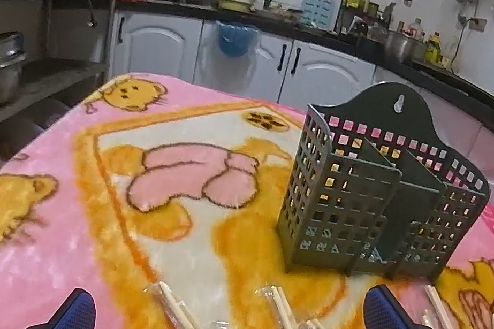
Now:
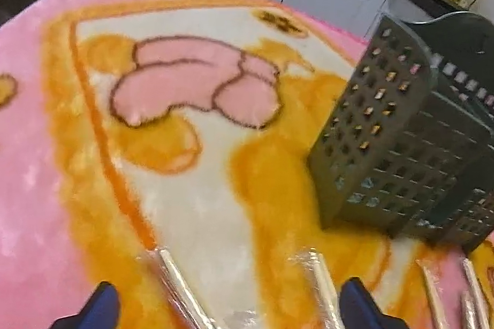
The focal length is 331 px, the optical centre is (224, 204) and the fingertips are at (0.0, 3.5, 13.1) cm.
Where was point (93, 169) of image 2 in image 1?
[116, 239]
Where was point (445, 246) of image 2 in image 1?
[405, 277]
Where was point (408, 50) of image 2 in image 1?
[316, 123]
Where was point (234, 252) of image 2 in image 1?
[214, 287]
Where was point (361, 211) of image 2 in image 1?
[313, 255]
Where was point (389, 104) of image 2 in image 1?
[312, 169]
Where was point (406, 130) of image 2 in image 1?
[325, 186]
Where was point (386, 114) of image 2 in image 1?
[312, 178]
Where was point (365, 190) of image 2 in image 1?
[310, 237]
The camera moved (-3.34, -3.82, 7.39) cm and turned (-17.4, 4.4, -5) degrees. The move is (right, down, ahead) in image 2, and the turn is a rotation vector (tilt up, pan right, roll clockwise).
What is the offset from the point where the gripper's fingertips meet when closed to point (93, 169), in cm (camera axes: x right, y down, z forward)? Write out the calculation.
Match in image 1: (116, 239)
Lens distortion: too large to triangulate
Estimated depth ≈ 17.2 cm
Right of the camera ≈ -7.2 cm
Down from the camera ≈ -1.9 cm
From the fingertips = (right, down, depth) - fingertips = (-7.2, -1.9, 17.2) - (0.0, 3.5, 13.1) = (-7.2, -5.4, 4.1) cm
Between the fingers? no
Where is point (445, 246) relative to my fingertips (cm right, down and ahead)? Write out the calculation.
Match in image 1: (405, 277)
Lens distortion: too large to triangulate
Estimated depth ≈ 23.2 cm
Right of the camera ≈ 18.6 cm
Down from the camera ≈ 3.6 cm
From the fingertips = (right, down, depth) - fingertips = (18.6, 3.6, 23.2) - (0.0, 3.5, 13.1) = (18.6, 0.1, 10.1) cm
Between the fingers? no
